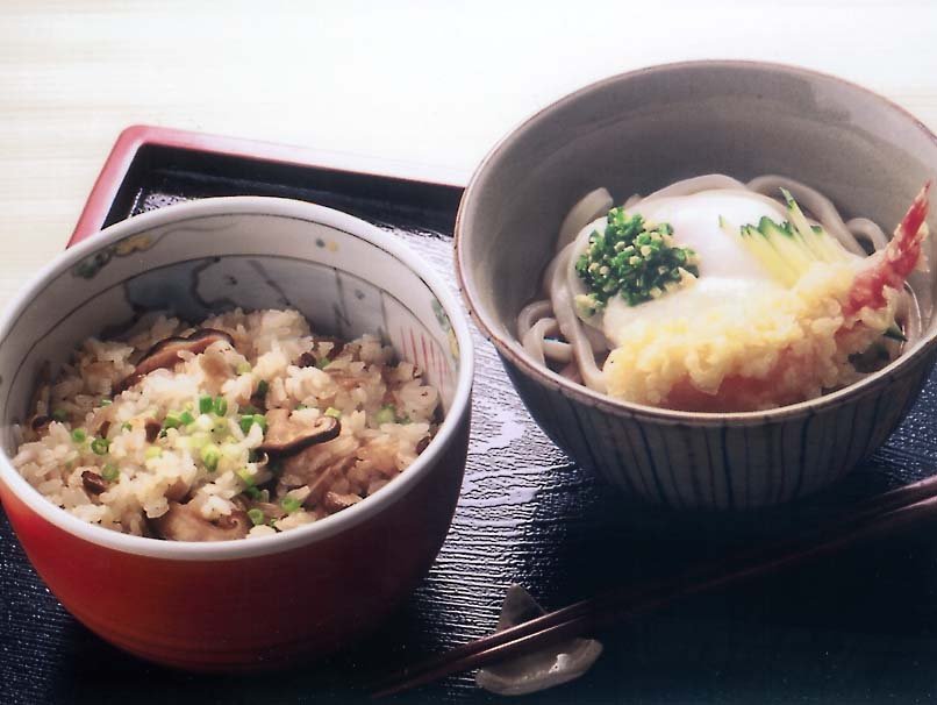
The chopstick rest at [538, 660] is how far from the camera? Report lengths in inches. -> 18.2 in.
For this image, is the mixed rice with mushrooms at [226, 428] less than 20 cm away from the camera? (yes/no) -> No.
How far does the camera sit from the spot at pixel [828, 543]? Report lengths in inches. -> 18.1 in.
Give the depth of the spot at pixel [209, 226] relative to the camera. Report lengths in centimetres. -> 50.2 cm.
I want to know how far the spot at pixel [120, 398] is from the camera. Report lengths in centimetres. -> 48.6 cm.
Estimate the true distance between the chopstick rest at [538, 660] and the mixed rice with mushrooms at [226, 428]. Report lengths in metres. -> 0.104 m.
